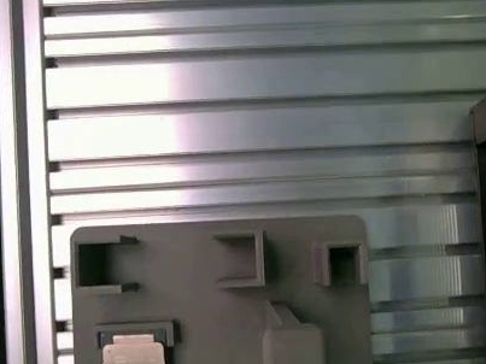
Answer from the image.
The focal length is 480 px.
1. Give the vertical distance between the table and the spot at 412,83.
0.000 meters
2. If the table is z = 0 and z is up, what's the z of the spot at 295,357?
0.147 meters
